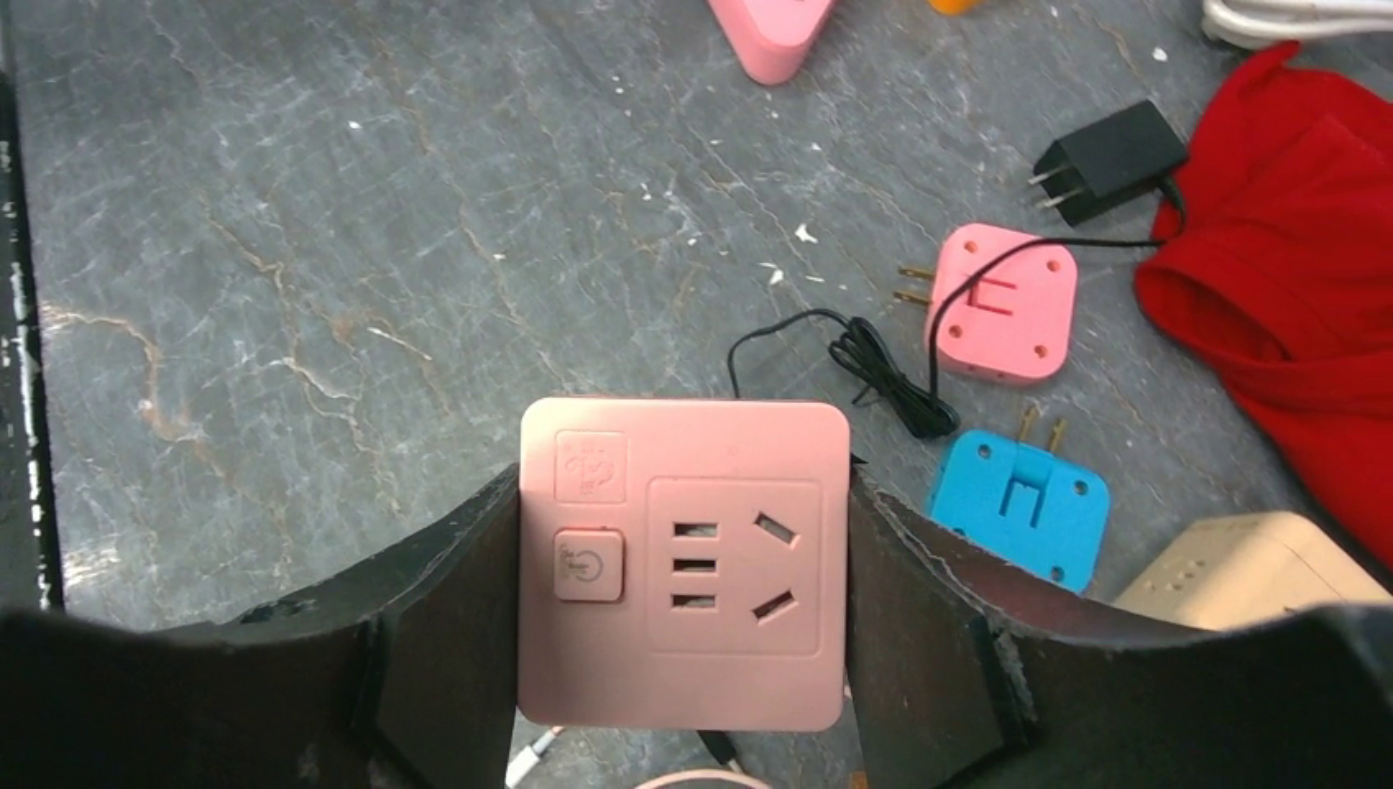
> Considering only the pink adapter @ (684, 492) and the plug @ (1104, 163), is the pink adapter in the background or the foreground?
the foreground
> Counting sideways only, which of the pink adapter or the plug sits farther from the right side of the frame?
the pink adapter
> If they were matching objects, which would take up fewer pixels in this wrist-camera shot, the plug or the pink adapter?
the plug
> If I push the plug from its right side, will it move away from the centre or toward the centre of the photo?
toward the centre
